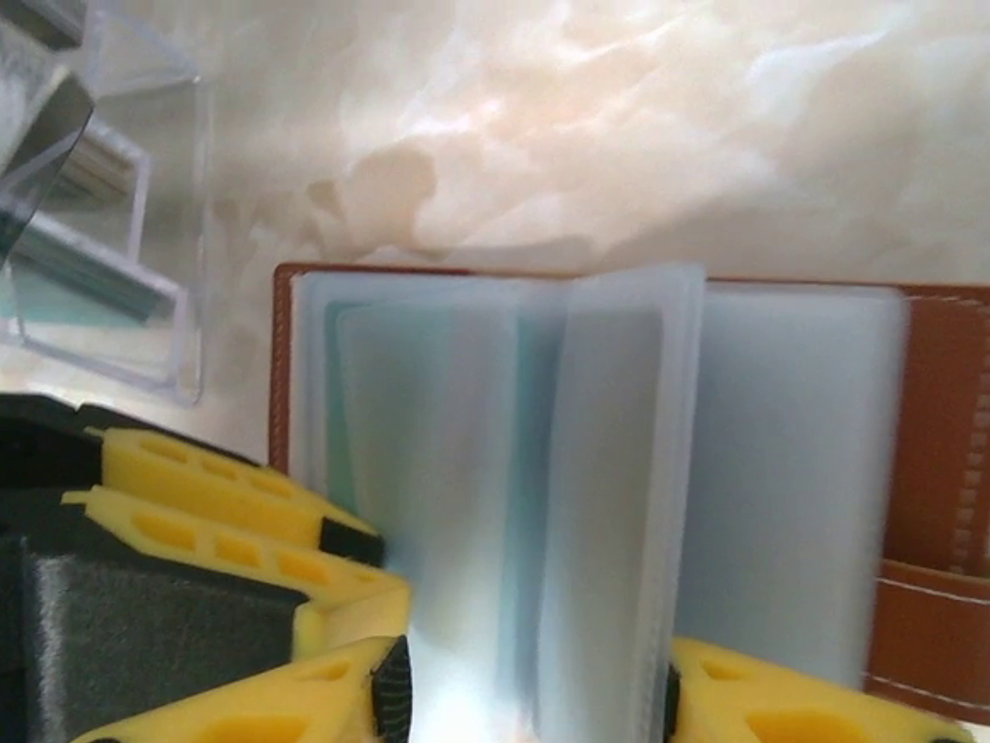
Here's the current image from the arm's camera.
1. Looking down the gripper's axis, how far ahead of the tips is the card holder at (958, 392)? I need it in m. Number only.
0.030
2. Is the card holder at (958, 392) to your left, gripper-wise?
no
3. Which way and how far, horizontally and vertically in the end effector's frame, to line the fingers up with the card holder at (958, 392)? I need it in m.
right by 0.070 / up by 0.029
